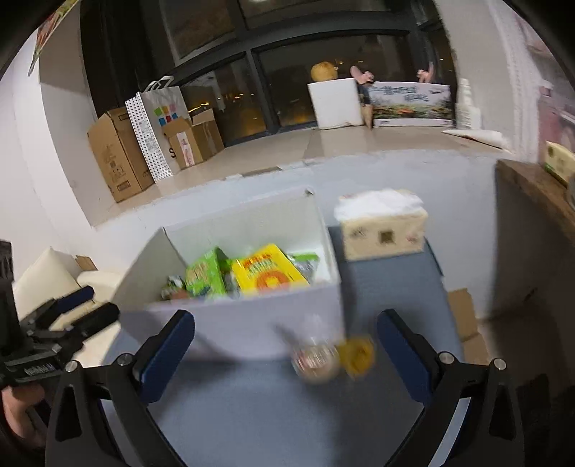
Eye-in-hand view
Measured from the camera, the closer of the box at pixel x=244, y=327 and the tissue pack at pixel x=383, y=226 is the box.
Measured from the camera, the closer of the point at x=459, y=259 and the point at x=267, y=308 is the point at x=267, y=308.
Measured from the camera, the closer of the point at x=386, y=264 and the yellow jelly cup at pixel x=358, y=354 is the yellow jelly cup at pixel x=358, y=354.
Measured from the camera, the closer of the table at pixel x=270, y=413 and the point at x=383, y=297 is the table at pixel x=270, y=413.
